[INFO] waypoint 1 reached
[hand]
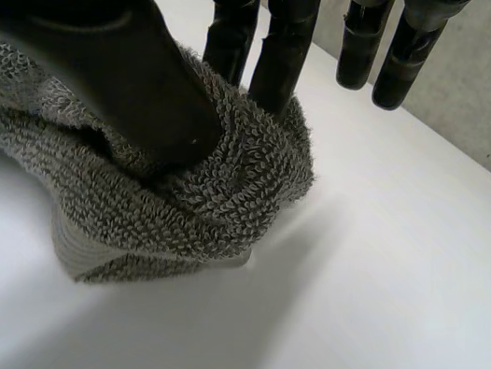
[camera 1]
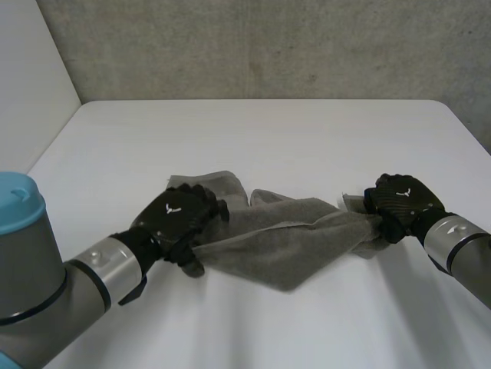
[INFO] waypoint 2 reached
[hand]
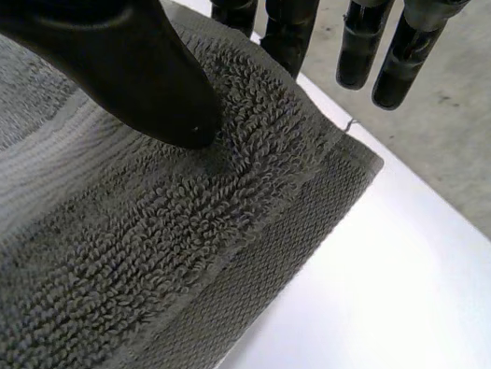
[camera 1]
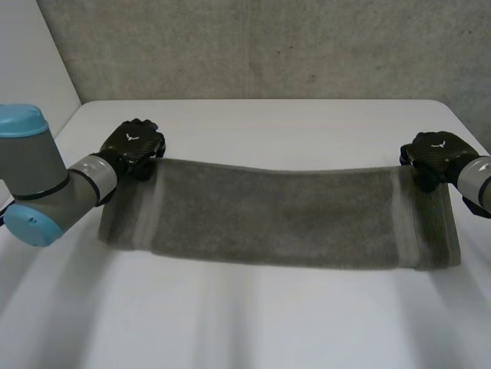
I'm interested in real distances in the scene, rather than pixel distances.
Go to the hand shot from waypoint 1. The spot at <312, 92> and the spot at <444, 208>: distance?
224mm

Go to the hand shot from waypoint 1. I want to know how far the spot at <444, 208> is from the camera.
438mm

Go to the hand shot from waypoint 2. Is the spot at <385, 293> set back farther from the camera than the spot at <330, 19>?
no

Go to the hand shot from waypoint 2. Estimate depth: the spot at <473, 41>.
489mm

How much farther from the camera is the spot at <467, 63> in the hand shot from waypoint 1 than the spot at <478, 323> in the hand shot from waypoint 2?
175mm

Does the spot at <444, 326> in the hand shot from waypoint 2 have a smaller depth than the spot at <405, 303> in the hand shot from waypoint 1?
no

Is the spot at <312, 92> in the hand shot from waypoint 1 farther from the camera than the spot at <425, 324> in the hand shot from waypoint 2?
yes

